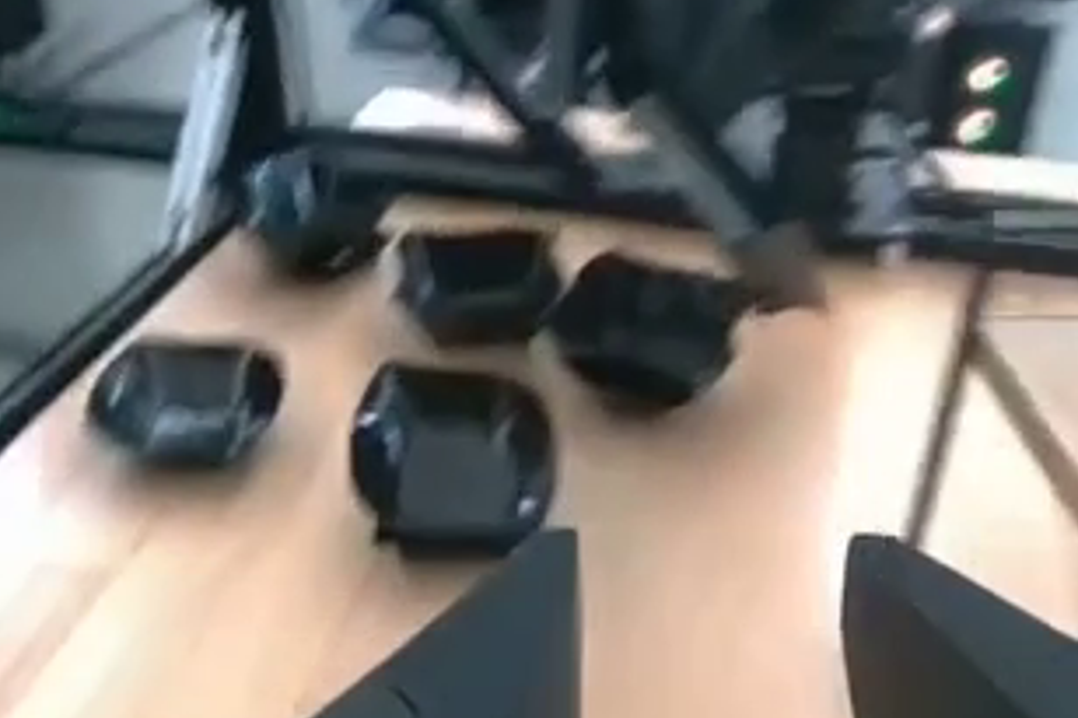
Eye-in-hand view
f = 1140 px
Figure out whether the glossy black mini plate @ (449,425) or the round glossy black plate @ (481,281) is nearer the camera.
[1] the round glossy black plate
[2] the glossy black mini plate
[2]
